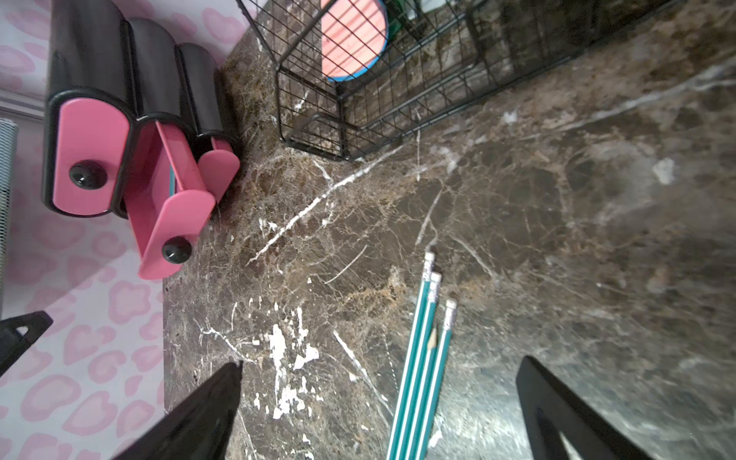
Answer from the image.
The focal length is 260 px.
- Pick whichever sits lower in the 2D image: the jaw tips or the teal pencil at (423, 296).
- the jaw tips
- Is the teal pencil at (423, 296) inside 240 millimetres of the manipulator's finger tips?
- yes
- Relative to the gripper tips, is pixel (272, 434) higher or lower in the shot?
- lower
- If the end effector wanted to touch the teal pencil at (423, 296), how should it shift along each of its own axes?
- right 38 millimetres / down 38 millimetres / forward 90 millimetres
